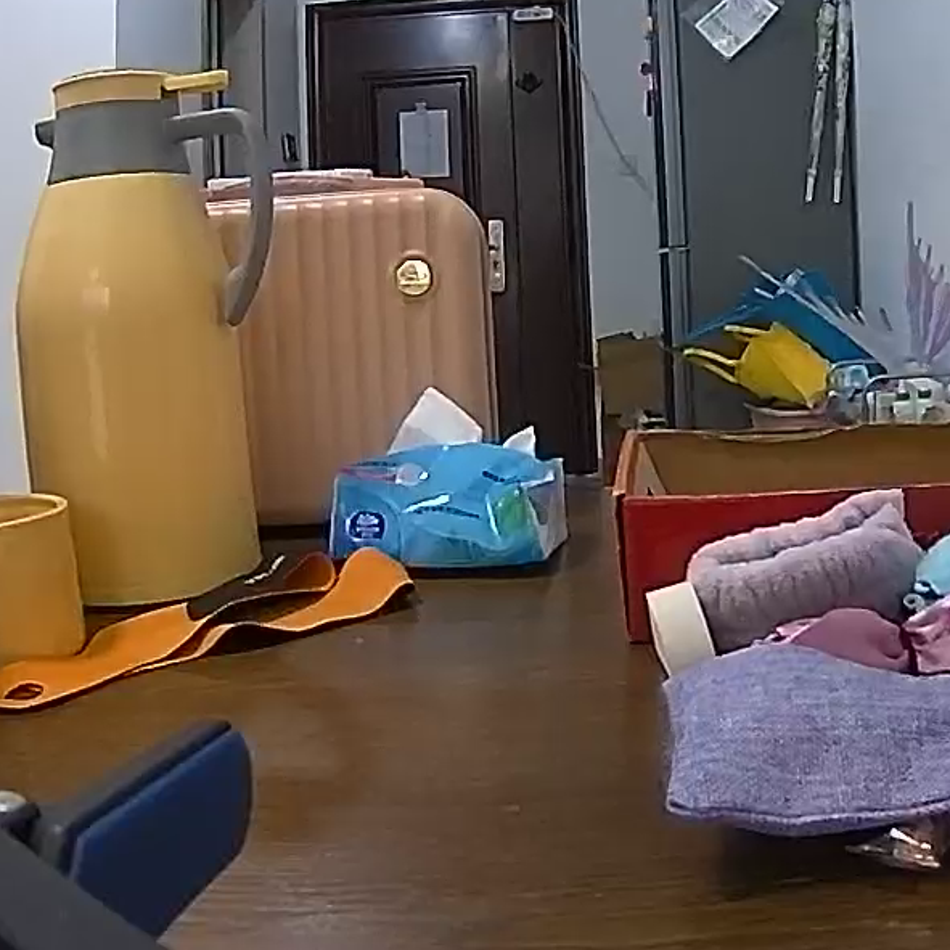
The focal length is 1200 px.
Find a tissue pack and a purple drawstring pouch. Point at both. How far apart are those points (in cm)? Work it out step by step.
Tissue pack: at (450, 503), depth ≈ 70.3 cm
Purple drawstring pouch: at (843, 753), depth ≈ 34.2 cm
Offset in the image plane ≈ 17.9 cm
Depth offset = 70.3 - 34.2 = 36.1 cm
Straight-line distance = √(offset in the image plane² + depth offset²) = √(17.9² + 36.1²) = 40.3 cm
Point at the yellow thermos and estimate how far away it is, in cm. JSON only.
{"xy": [137, 373], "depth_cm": 63.2}
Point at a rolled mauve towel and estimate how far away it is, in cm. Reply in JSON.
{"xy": [794, 561], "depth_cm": 49.7}
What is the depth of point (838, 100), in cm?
336.2
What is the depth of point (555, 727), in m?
0.465
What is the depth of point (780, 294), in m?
3.053
